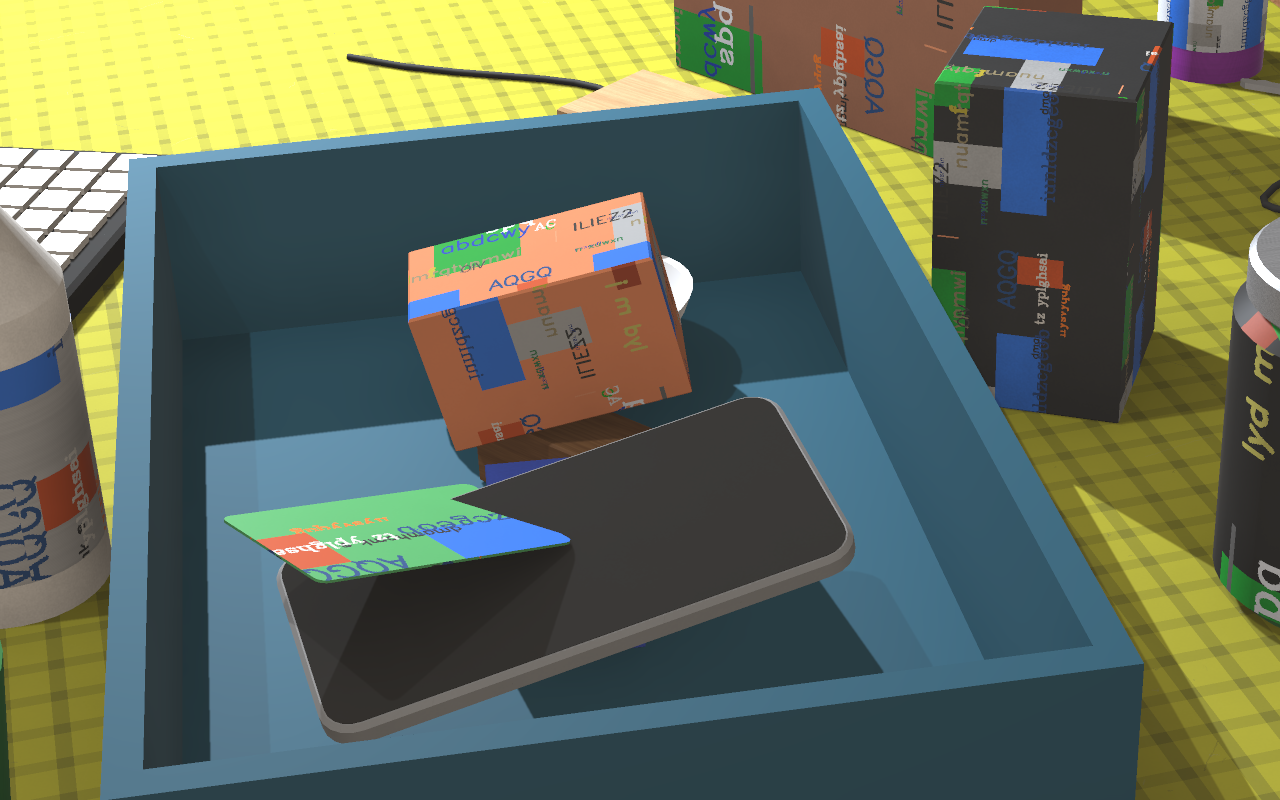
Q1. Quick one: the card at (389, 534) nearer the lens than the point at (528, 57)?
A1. Yes

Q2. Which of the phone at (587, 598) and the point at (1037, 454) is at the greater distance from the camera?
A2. The point at (1037, 454)

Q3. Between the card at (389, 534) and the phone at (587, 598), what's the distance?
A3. 59 millimetres

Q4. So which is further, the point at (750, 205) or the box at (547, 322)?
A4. The point at (750, 205)

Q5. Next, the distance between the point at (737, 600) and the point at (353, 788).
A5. 140 millimetres

